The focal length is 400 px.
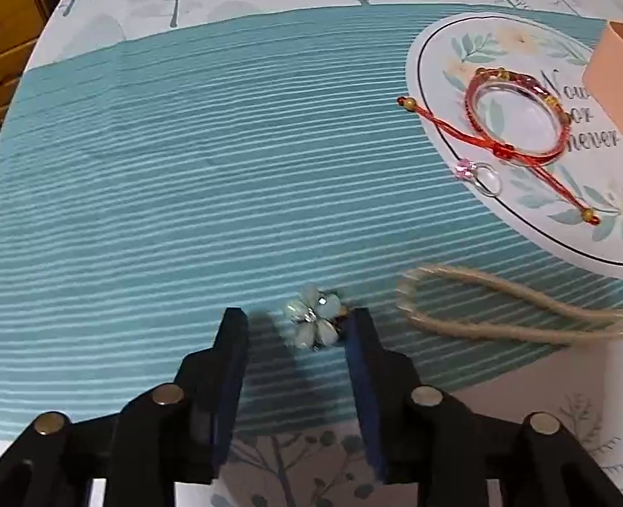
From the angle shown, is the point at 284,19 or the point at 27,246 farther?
the point at 284,19

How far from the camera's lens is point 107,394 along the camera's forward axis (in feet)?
0.392

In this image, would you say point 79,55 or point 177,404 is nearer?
point 177,404

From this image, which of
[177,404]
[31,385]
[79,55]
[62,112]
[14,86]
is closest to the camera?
[177,404]

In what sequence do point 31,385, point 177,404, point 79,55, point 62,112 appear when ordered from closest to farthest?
1. point 177,404
2. point 31,385
3. point 62,112
4. point 79,55

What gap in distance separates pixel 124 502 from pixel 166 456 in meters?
0.015

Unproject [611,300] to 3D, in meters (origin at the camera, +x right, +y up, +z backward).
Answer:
(0.129, -0.023, -0.134)

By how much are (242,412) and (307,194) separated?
85mm

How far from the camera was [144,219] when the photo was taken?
15.0 centimetres

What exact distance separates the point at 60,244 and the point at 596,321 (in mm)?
226

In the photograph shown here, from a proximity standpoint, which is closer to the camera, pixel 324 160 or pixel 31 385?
pixel 31 385

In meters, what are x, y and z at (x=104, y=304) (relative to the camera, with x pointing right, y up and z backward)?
(-0.077, -0.020, -0.134)

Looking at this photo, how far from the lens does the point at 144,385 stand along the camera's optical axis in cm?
12.2

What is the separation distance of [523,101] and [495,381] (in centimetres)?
15.1

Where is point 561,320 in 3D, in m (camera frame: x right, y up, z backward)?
(0.098, -0.028, -0.132)

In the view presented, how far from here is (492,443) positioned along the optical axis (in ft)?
0.234

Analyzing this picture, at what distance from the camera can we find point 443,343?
129mm

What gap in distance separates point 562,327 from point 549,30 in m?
0.231

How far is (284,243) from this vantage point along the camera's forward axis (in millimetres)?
146

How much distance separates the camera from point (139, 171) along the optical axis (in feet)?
0.529

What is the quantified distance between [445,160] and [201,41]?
0.156 meters

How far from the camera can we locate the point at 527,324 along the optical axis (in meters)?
0.131

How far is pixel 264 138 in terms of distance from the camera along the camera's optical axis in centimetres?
16.8
